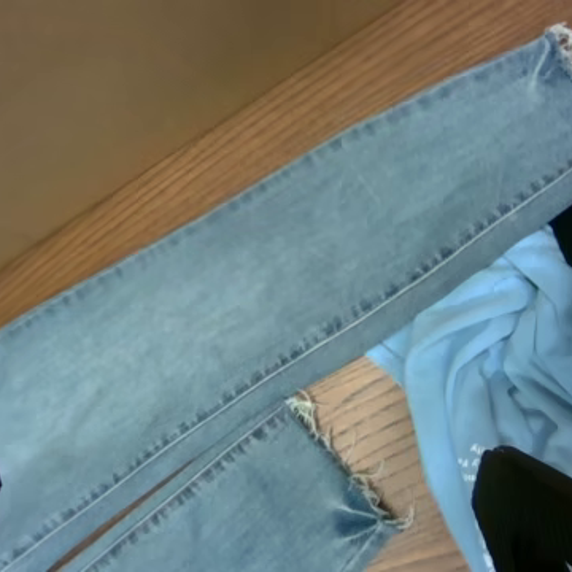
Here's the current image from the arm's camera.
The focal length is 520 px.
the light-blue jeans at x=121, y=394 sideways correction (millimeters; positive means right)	-104
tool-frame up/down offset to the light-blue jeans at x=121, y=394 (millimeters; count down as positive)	211
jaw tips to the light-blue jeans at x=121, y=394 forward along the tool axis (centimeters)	30.6
